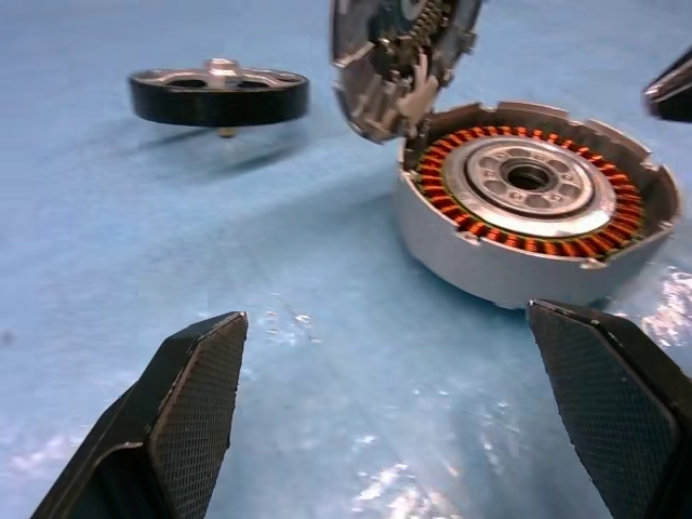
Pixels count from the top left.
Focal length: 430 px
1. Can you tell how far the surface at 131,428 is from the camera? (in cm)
Close to 6 cm.
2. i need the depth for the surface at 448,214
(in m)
The surface at 448,214 sits about 0.14 m away.
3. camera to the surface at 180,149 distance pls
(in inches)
Looks like 8 in.
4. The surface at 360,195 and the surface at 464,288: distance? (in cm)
I'd say 7 cm.
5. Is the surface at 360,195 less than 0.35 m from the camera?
Yes.
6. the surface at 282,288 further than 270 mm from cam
No.
